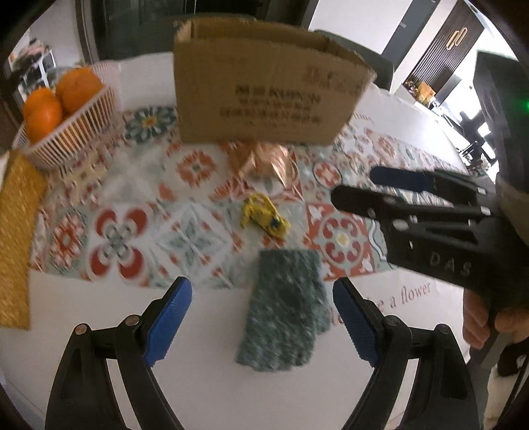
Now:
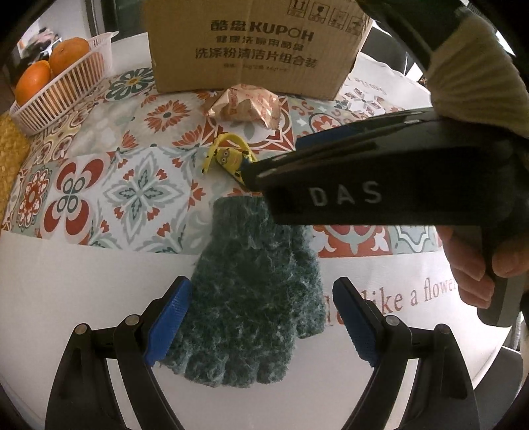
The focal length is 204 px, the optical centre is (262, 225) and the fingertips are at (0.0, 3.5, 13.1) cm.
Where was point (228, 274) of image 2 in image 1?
[275, 299]
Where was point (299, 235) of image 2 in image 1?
[315, 271]
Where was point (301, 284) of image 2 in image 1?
[319, 302]
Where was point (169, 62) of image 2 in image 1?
[196, 118]
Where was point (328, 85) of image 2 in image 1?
[328, 135]
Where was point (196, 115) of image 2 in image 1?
[222, 170]
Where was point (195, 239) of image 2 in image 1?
[242, 277]
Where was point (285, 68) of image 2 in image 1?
[295, 126]
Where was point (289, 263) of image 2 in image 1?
[311, 289]
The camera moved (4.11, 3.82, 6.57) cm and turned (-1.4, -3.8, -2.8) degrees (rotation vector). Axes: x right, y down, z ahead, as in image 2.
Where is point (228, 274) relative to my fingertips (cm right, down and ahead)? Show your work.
Same point in image 1: (275, 299)
Lens distortion: small
Corrected for the turn = (275, 299) rotated by (1.4, 3.8, 2.8) degrees = (285, 295)
Disparity in x = 285 - 228 = 57 px
Pixels from centre = 285 - 262 = 23 px
Depth = (focal length * move right - pixels from centre * move ahead) / disparity = (204 * 4.11 - 23 * 6.57) / 57 = (838.44 - 151.11) / 57 = 687.33 / 57 = 12.1 cm
Right of the camera = (x - centre x) * depth / focal length = (228 - 262) * 12.1 / 204 = -2.0 cm
Down from the camera = (y - centre y) * depth / focal length = (274 - 225) * 12.1 / 204 = 2.9 cm
From the fingertips = (right, down, depth) - fingertips = (-2.0, 2.9, 12.1) - (0.0, 3.5, 13.1) = (-2.0, -0.6, -1.0) cm
Between the fingers? maybe
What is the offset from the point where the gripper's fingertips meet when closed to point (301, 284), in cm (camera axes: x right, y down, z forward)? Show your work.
Same point in image 1: (319, 302)
Lens distortion: too large to triangulate
Depth ≈ 11.8 cm
Right of the camera ≈ 2.4 cm
Down from the camera ≈ 3.6 cm
From the fingertips = (right, down, depth) - fingertips = (2.4, 3.6, 11.8) - (0.0, 3.5, 13.1) = (2.4, 0.1, -1.3) cm
Between the fingers? maybe
